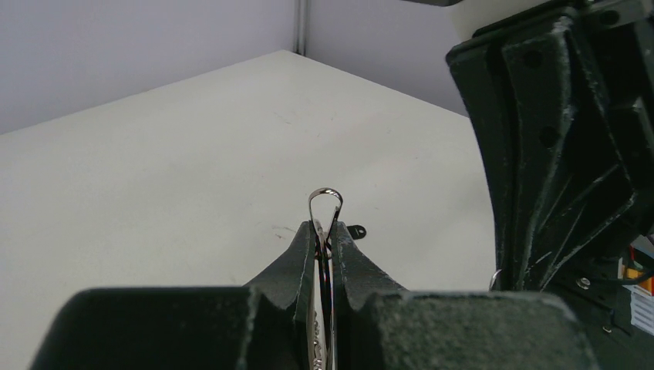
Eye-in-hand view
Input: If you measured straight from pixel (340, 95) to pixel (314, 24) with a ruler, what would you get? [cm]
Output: They're about 29.6 centimetres apart.
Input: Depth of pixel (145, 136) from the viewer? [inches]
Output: Roughly 21.7 inches.
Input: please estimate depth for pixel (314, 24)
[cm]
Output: Its depth is about 88.9 centimetres.
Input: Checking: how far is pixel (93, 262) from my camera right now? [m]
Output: About 0.362 metres from the camera.
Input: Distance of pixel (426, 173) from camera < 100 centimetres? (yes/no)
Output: yes
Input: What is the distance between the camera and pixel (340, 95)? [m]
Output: Maybe 0.724 metres.
